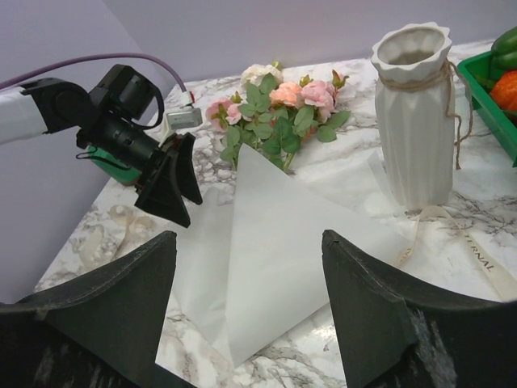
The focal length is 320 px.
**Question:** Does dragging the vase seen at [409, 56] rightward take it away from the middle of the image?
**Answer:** yes

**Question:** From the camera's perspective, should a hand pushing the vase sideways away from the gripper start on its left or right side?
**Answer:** left

